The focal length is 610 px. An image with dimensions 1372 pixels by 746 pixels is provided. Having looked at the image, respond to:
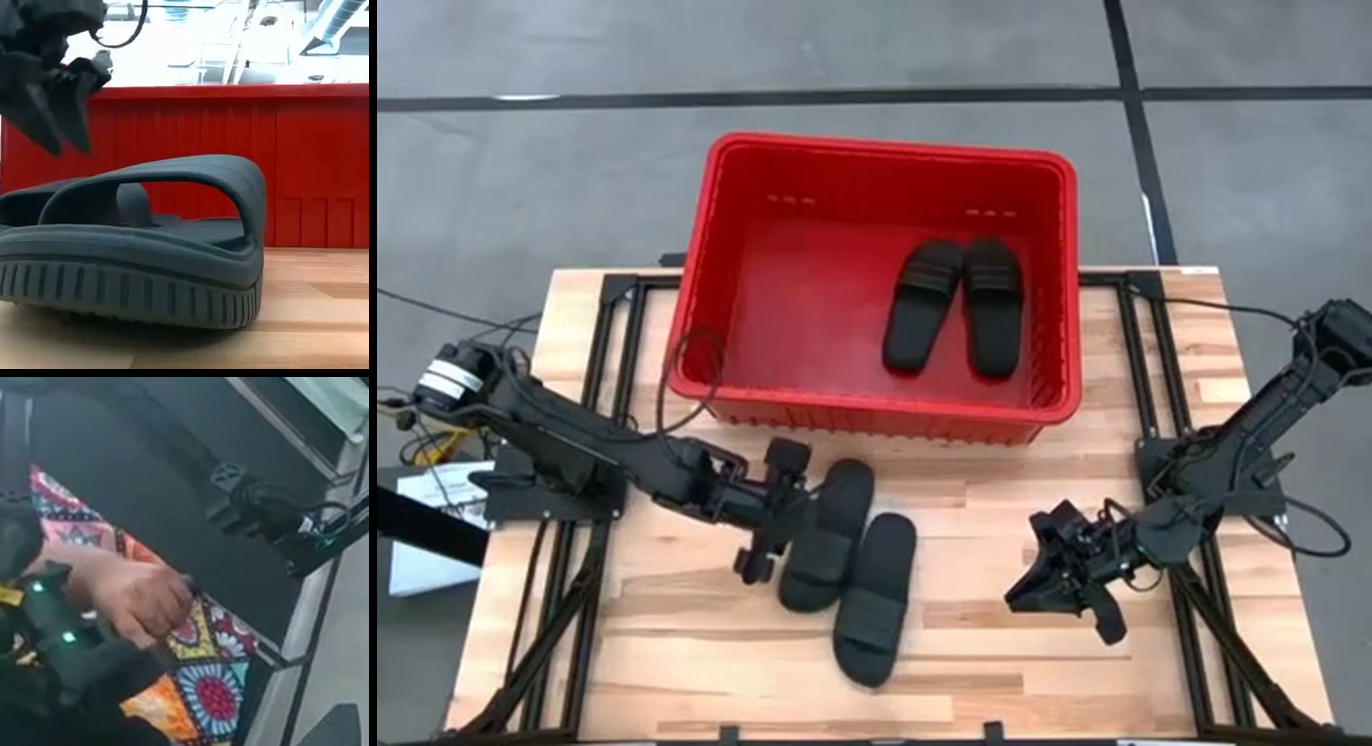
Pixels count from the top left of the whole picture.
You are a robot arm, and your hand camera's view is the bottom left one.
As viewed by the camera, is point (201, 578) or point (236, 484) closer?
point (236, 484)

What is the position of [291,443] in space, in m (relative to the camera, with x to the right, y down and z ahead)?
(0.631, -0.693, 3.606)

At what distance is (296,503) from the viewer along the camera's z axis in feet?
2.675

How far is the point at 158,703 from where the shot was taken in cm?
221.8

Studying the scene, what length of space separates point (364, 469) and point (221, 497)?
2.853 m

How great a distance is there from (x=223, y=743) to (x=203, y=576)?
743mm

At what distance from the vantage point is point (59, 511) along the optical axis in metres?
2.434

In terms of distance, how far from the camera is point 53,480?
2498mm

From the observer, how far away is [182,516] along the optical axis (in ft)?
9.141

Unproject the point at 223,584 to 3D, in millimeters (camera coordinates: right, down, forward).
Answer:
(179, 100, 2724)

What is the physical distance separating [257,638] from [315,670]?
36.3 cm

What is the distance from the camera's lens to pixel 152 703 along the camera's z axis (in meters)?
2.203

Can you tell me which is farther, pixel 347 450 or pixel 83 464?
pixel 347 450

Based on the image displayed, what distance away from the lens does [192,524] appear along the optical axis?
279.1 cm

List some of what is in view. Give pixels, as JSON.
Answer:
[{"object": "person", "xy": [141, 600]}]

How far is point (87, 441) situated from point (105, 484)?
209mm

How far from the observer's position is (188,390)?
3.304 m
